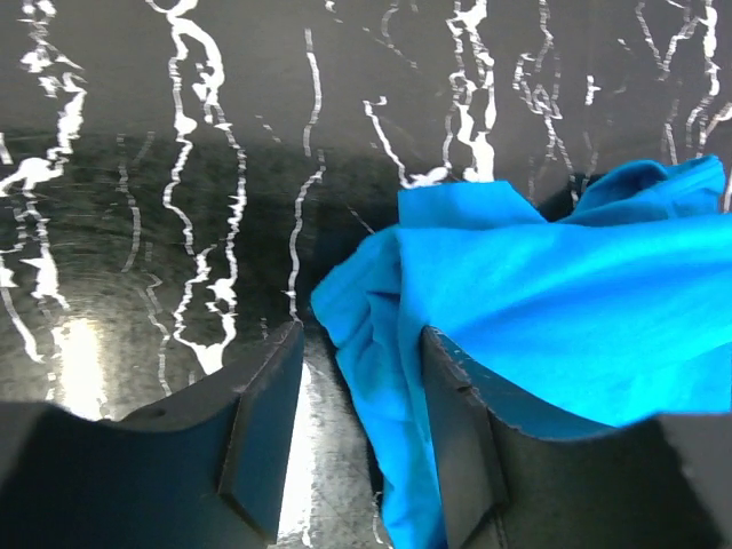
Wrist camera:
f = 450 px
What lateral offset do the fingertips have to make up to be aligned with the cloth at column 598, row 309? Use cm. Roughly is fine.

Probably 9 cm to the right.

